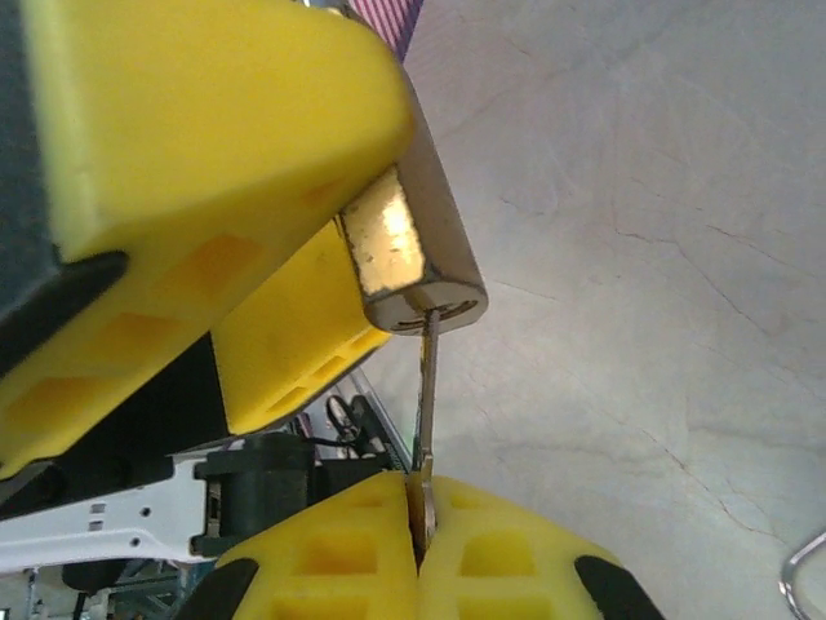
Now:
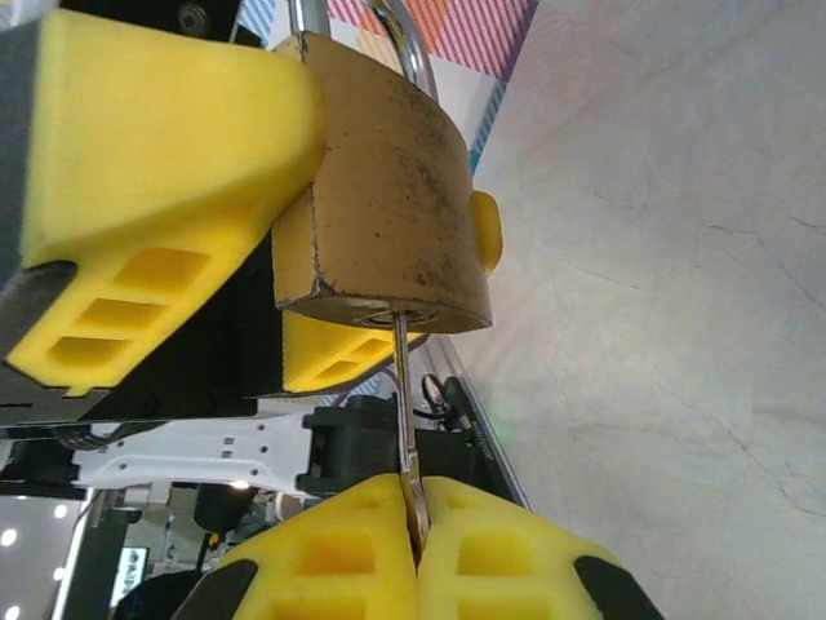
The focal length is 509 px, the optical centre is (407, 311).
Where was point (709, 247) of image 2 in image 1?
[628, 256]
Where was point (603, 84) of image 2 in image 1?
[502, 84]
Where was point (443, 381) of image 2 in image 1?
[349, 401]
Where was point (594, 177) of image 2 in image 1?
[499, 181]
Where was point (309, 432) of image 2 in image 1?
[201, 483]
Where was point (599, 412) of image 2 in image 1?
[525, 431]
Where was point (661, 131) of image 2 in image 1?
[568, 134]
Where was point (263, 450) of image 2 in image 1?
[145, 512]
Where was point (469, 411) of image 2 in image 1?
[380, 432]
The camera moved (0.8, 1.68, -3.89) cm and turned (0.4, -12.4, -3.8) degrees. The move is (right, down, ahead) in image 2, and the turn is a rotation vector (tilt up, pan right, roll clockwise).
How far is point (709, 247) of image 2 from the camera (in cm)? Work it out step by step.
Same point in image 1: (628, 256)
Lens distortion: small
With the camera's turn undone = (628, 256) rotated by (-0.4, 12.4, 3.8) degrees = (778, 273)
Shift in x = 778 − 709 = 69 px
Pixels from centre = 778 − 407 = 371 px
Depth = (focal length × move right − pixels from centre × move ahead) / shift = (509 × 0.8 − 371 × (-3.89)) / 69 = (407.2 − (-1443.19)) / 69 = 1850.39 / 69 = 26.8 cm
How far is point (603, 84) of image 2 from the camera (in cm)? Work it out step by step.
Same point in image 1: (502, 84)
Lens distortion: small
With the camera's turn undone = (502, 84) rotated by (-0.4, 12.4, 3.8) degrees = (638, 83)
Shift in x = 638 − 603 = 35 px
Pixels from centre = 638 − 407 = 231 px
Depth = (focal length × move right − pixels from centre × move ahead) / shift = (509 × 0.8 − 231 × (-3.89)) / 35 = (407.2 − (-898.59)) / 35 = 1305.79 / 35 = 37.3 cm
